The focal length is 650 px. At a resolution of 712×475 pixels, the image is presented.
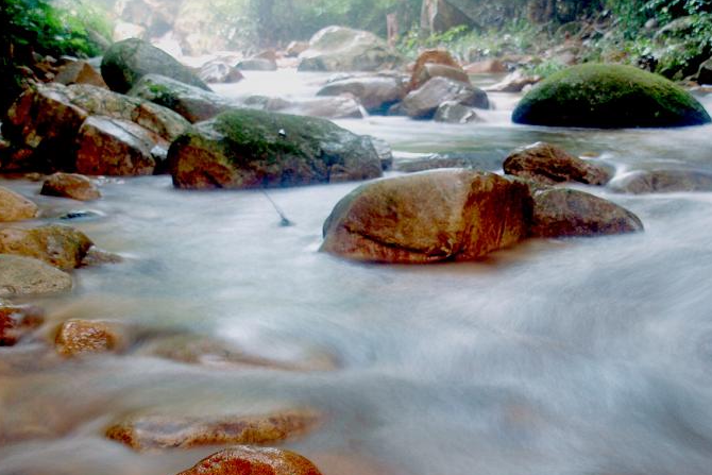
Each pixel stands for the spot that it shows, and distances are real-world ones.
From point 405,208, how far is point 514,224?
2.72 ft

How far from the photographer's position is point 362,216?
4.08 m

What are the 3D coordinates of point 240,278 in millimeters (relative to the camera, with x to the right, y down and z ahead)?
(-697, 253, 4010)

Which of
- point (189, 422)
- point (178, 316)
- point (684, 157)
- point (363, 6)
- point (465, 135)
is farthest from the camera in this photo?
point (363, 6)

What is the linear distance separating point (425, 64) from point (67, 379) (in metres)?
12.0

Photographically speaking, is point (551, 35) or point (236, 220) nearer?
point (236, 220)

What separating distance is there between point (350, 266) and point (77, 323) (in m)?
1.67

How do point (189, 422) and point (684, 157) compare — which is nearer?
point (189, 422)

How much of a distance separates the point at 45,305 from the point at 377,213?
6.13ft

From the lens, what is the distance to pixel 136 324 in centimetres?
303

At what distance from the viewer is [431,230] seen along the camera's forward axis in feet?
12.7

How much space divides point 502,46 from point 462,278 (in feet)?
57.4

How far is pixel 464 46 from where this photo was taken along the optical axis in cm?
2089

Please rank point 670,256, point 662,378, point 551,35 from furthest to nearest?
point 551,35 > point 670,256 > point 662,378

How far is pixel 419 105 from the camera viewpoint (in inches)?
446

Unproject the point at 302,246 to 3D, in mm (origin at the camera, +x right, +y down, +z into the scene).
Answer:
(-376, 60, 4643)

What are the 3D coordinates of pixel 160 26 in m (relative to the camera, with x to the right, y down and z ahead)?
(-14.19, -15.50, 48.57)

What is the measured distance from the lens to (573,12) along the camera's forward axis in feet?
60.7

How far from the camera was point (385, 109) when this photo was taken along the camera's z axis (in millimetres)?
12322

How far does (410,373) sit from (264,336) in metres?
0.70

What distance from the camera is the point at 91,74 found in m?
10.1

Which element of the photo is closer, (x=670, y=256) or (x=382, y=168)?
(x=670, y=256)

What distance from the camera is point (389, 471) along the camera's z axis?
80.1 inches
